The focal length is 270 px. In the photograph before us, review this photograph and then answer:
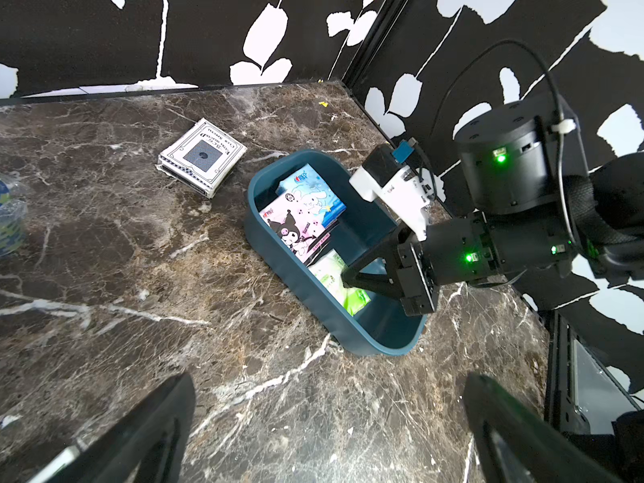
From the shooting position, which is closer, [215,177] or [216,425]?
[216,425]

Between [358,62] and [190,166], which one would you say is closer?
[190,166]

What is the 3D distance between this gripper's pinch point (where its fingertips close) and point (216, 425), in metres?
0.193

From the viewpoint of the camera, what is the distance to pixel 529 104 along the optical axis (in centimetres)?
18.0

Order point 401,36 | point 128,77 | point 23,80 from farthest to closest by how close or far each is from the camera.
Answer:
point 401,36 > point 128,77 > point 23,80

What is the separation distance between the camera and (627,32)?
0.392 metres

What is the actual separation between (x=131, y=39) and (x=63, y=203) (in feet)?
0.692

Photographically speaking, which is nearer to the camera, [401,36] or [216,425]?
[216,425]

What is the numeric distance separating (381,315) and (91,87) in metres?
0.458

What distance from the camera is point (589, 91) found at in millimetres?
446

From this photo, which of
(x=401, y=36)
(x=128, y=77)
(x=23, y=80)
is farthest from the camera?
(x=401, y=36)

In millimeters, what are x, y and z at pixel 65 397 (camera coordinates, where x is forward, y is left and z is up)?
(204, 181, -104)

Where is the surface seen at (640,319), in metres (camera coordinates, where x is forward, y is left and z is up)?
(0.538, -0.668, -0.153)

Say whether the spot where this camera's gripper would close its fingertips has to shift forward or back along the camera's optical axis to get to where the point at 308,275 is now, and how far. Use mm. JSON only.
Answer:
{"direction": "forward", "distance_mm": 173}

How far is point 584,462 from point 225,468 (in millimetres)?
248

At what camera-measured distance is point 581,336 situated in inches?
24.47

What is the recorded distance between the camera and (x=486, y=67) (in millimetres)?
521

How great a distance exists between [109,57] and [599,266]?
0.524 m

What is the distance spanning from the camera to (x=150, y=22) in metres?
0.331

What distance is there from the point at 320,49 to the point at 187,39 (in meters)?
0.285

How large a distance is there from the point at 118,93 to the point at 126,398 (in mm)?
343

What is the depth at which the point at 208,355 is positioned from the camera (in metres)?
0.257

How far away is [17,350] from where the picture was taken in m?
0.204

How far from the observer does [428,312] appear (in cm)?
23.8

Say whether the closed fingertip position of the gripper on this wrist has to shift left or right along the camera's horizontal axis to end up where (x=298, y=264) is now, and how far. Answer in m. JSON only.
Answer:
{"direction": "left", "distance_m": 0.028}

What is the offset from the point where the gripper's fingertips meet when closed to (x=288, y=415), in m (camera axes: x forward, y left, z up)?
(0.167, 0.035, -0.107)

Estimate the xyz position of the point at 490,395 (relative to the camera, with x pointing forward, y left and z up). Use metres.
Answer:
(0.083, -0.053, -0.045)
